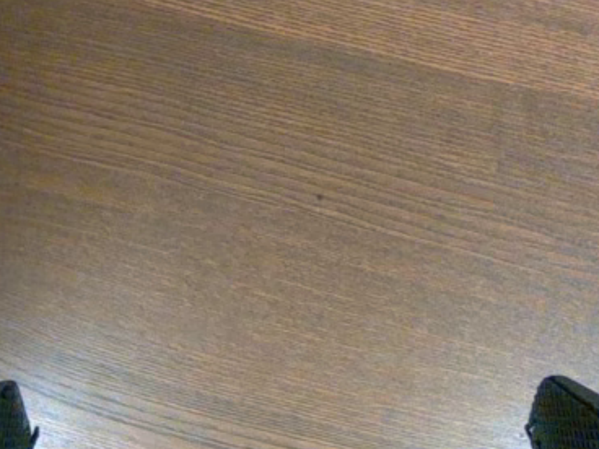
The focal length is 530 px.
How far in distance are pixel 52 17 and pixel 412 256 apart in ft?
0.916

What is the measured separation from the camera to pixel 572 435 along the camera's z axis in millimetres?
84

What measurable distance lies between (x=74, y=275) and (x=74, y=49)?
0.487ft

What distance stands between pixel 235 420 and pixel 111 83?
0.762 feet

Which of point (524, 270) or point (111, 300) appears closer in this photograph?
point (524, 270)

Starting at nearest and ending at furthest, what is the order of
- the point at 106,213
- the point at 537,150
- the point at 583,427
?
1. the point at 583,427
2. the point at 537,150
3. the point at 106,213

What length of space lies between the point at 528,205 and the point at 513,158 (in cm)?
3.0

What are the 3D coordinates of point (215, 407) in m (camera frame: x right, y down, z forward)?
(-0.055, 0.119, 0.341)

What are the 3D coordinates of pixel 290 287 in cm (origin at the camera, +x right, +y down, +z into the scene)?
(-0.6, 3.9, 33.4)

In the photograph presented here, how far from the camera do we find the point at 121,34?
1.104 feet

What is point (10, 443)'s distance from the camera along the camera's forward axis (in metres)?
0.089

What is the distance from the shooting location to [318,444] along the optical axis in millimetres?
337

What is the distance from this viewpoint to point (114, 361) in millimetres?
346

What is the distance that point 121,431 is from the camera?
0.348 metres

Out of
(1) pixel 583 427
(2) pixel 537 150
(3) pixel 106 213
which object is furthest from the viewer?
(3) pixel 106 213

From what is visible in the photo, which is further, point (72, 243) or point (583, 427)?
point (72, 243)

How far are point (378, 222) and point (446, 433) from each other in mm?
138

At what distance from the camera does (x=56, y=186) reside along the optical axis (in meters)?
0.345

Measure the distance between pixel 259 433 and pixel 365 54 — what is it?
0.248 m

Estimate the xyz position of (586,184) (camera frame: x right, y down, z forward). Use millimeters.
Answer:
(170, -24, 316)

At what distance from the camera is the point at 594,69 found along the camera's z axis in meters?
0.313

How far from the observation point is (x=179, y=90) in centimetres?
33.5

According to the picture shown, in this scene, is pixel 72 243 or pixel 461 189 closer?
pixel 461 189
